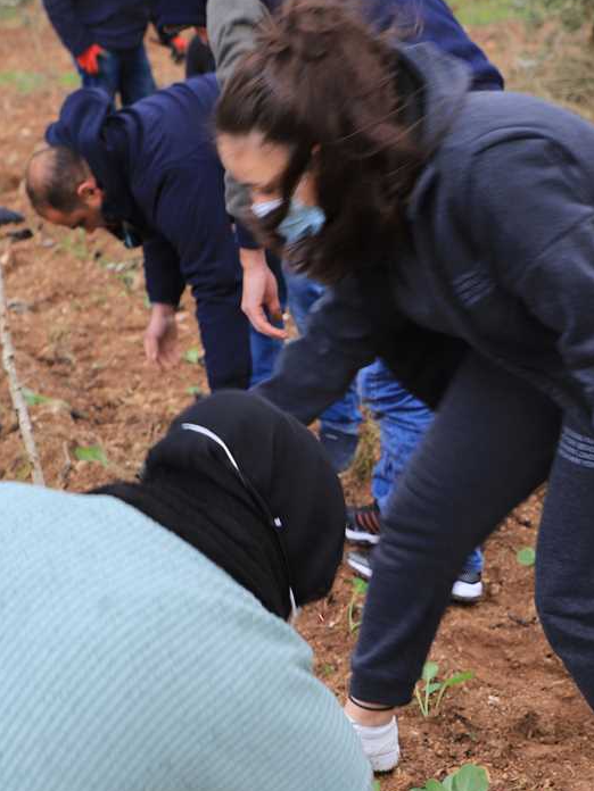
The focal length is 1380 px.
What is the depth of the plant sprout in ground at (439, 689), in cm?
312.5
